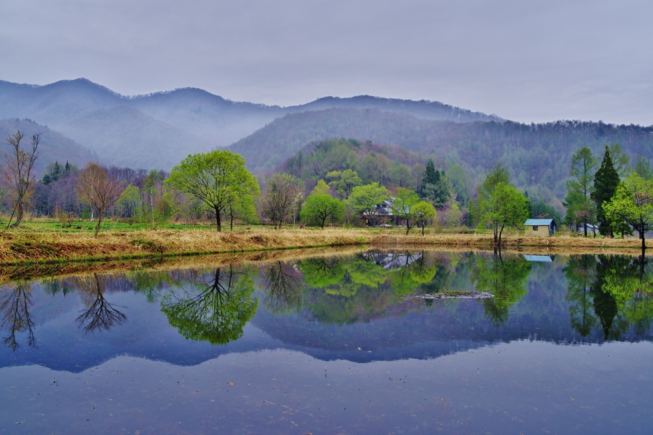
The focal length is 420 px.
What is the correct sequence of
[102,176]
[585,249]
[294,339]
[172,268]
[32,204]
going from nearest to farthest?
[294,339], [172,268], [585,249], [102,176], [32,204]

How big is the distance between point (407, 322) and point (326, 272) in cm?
1095

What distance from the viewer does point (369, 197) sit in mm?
74071

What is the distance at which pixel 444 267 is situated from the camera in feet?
86.3

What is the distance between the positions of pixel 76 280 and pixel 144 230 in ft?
40.6

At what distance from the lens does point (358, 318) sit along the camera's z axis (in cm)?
1242

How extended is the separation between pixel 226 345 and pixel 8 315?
22.8 feet

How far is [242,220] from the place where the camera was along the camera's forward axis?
62.9 meters

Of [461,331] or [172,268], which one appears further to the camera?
[172,268]

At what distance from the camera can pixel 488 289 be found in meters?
17.4

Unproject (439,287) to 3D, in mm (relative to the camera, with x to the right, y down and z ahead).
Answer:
(4865, 3044, 17952)

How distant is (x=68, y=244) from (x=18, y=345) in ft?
47.4

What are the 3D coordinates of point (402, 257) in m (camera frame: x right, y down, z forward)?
(6.25, 3.28, 34.14)

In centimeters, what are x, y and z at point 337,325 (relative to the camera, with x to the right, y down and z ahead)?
(30, 301, 1158)

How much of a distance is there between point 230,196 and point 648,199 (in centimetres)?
3967

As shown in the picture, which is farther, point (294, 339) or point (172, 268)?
point (172, 268)

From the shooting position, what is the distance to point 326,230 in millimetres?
46673

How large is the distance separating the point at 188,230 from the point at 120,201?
4738cm

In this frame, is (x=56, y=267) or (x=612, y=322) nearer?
(x=612, y=322)

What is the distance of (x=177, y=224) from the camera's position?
51.0m

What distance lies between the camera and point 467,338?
1046cm

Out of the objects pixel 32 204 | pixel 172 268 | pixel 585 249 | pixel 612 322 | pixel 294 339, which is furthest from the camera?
pixel 32 204

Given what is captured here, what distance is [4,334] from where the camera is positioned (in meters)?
10.2
